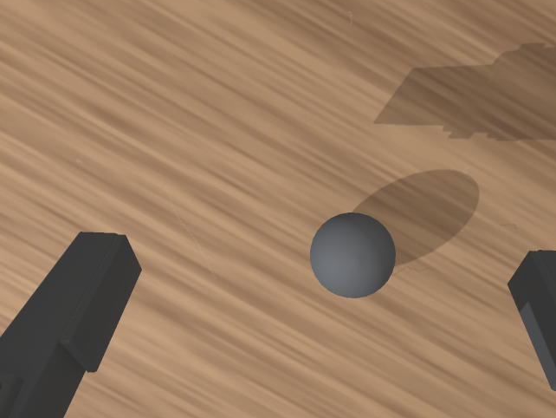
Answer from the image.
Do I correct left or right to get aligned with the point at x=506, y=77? Hmm, right.
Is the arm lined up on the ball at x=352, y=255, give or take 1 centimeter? No.
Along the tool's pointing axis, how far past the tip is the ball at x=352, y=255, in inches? 0.8 inches in the pointing direction.
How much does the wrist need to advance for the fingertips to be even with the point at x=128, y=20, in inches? The point at x=128, y=20 is 4.0 inches ahead.
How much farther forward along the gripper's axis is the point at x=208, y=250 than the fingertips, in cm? Something like 4.2 centimeters.
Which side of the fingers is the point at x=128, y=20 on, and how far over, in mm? Around 81 millimeters to the left.
